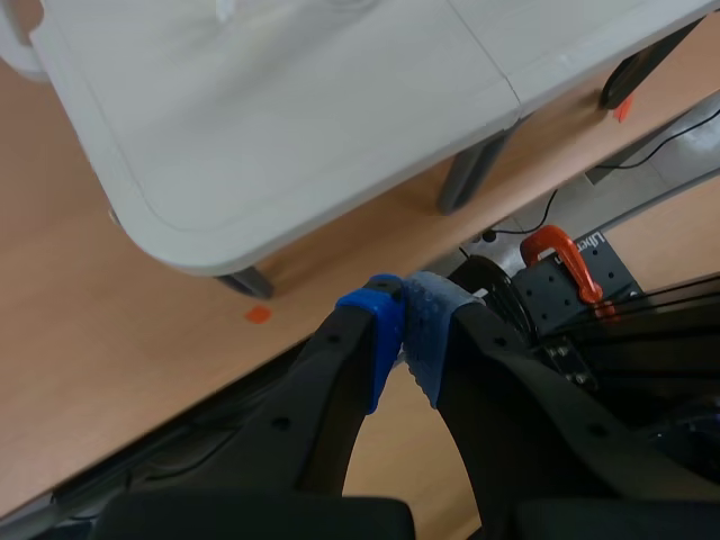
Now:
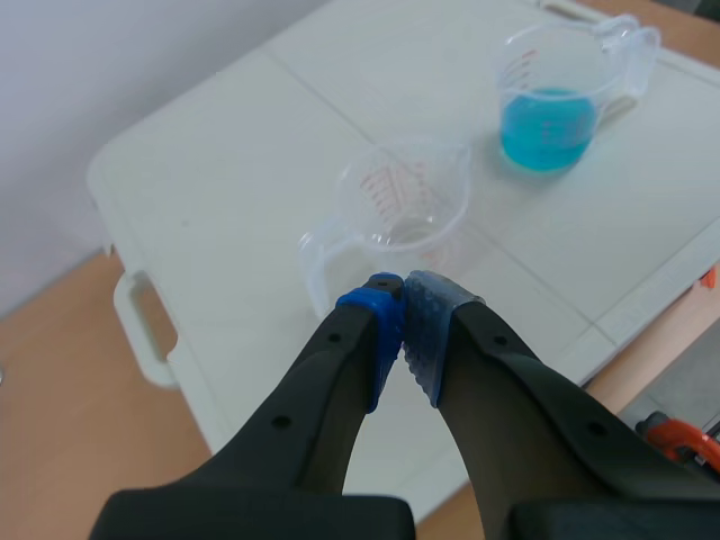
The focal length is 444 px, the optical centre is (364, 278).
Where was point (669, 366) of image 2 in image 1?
[561, 184]
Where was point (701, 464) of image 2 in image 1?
[558, 263]
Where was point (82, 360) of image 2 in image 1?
out of view
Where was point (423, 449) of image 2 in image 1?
[310, 166]
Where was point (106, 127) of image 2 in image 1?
out of view
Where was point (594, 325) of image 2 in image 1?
[506, 79]
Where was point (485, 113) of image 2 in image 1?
out of view
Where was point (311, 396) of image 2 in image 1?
on the gripper
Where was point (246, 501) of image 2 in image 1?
on the gripper
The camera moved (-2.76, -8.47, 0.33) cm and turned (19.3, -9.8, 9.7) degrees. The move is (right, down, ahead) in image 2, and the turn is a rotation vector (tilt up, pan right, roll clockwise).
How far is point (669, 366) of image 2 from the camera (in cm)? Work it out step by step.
Match in image 1: (561, 184)
Lens distortion: small
With the camera's turn undone = (561, 184) rotated by (-19.3, 9.8, -9.7) degrees = (646, 292)
Shift in y = 292 − 366 = -74 px
Pixels from centre = 292 − 278 = 14 px
Depth = (focal length × move down − pixels from centre × move ahead) ÷ shift = (444 × (-8.47) − 14 × 0.33) ÷ (-74) = (-3760.68 − 4.62) ÷ (-74) = -3765.3 ÷ (-74) = 50.9 cm
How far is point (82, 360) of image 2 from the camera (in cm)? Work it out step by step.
Match in image 1: out of view, so can't triangulate
Depth ≈ 66.4 cm
